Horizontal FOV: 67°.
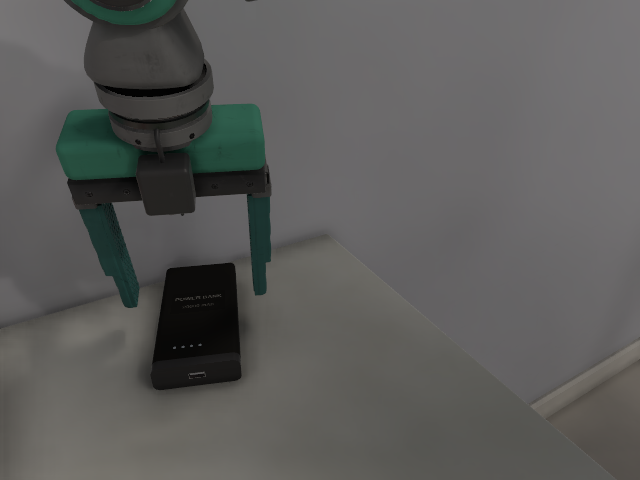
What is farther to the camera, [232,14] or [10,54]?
[232,14]

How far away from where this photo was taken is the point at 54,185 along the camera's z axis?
0.434 metres

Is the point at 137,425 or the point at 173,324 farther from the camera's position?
the point at 173,324

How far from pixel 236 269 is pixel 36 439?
0.824 ft

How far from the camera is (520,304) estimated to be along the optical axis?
3.259 feet

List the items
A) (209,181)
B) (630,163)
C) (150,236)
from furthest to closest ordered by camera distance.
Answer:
(630,163), (150,236), (209,181)

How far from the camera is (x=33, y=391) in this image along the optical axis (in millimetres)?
399

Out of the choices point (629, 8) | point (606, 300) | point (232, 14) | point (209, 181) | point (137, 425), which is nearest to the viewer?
point (209, 181)

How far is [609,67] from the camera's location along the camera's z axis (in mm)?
779

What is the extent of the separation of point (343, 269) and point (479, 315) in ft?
1.569

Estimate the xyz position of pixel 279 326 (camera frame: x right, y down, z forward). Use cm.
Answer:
(-3.9, 8.4, 47.1)

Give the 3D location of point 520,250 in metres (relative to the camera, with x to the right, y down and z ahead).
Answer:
(0.370, 0.019, 0.896)

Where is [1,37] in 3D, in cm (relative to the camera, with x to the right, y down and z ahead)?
(-24.1, -15.3, 36.7)

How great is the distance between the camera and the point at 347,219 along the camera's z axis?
63.7cm

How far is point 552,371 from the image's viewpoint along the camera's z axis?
4.107 feet

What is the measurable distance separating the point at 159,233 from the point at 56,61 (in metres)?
0.185

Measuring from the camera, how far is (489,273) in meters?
0.877

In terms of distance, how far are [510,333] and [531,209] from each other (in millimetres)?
310

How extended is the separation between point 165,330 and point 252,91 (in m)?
0.247

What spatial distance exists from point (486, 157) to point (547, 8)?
20.8cm

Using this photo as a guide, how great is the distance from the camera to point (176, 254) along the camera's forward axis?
530 mm

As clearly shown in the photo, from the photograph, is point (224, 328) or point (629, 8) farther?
point (629, 8)

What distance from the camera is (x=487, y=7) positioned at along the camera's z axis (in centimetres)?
59.5
